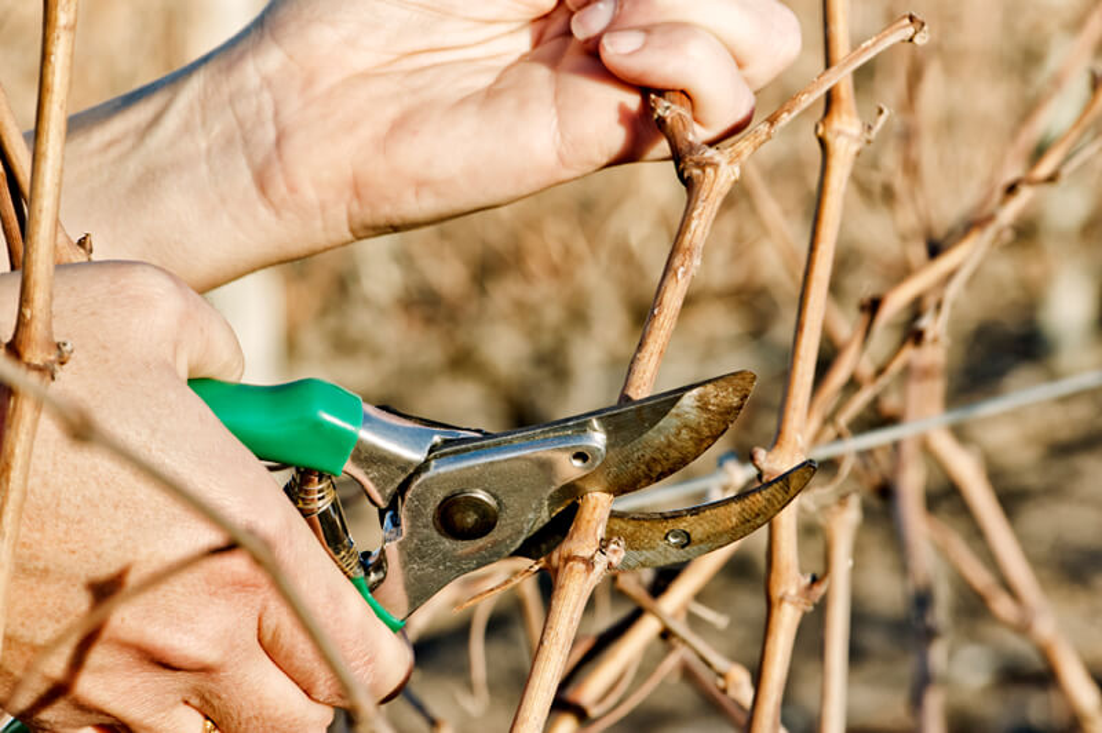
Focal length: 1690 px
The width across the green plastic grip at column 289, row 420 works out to 2.1 cm.
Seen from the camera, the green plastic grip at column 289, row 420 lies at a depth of 41.0 cm.
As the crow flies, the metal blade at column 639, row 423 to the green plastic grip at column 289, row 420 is 8.5 cm.
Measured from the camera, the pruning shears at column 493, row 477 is 42.2 cm away.
